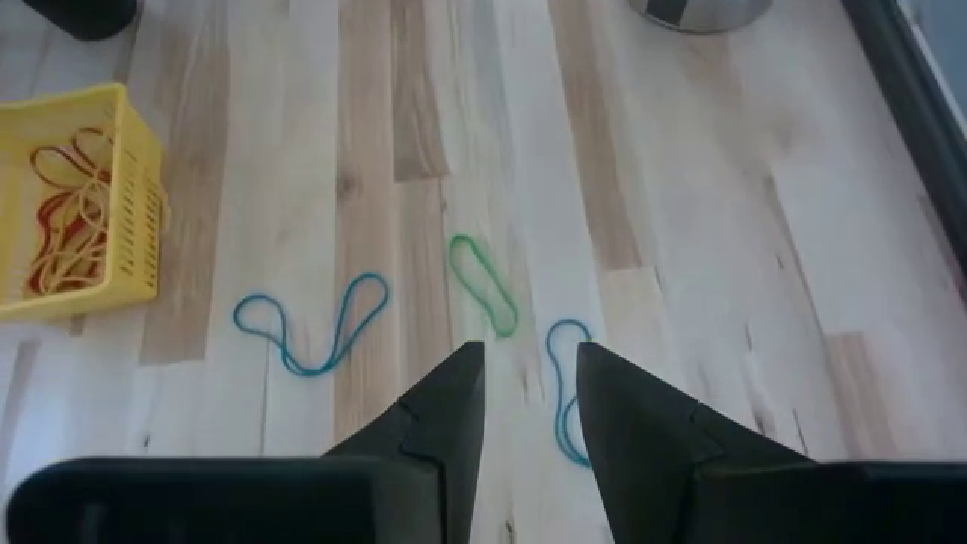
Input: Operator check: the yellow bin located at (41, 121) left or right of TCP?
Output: Left.
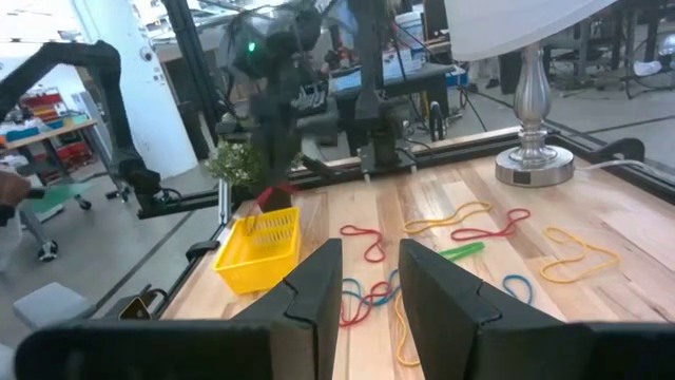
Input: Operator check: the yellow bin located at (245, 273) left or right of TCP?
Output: Left.
